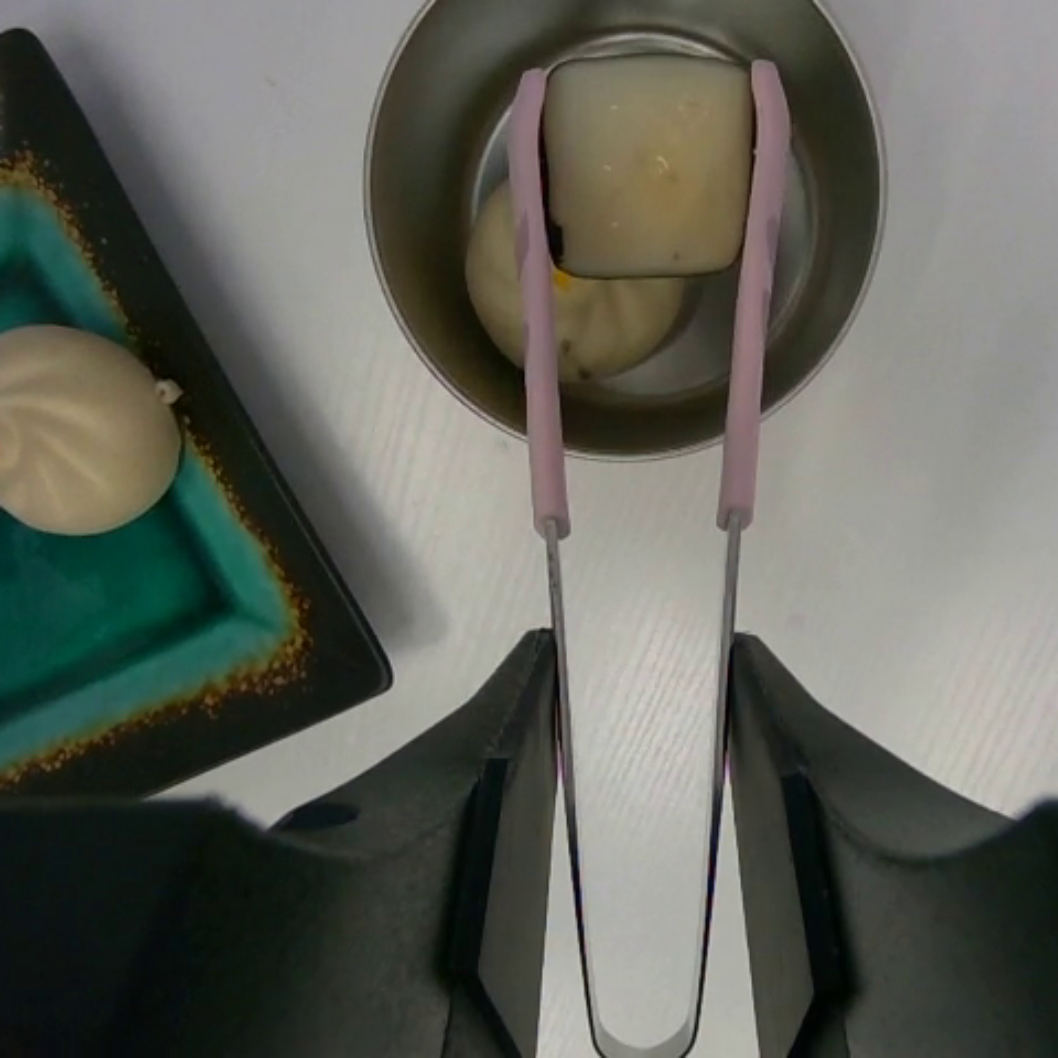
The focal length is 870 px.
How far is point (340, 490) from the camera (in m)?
0.27
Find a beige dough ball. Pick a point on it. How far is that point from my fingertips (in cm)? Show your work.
Where the fingertips would meet: pixel (644, 651), depth ≈ 14.9 cm
Beige dough ball: pixel (60, 424), depth ≈ 22.4 cm
Forward = object depth - fingertip depth = 22.4 - 14.9 = 7.5 cm
Right of the fingertips ≈ -15.4 cm
Down from the fingertips ≈ -4.9 cm
Distance = √(forward² + right² + down²) = √(7.5² + (-15.4)² + (-4.9)²) = 17.8 cm
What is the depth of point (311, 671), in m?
0.27
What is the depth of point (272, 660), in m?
0.27
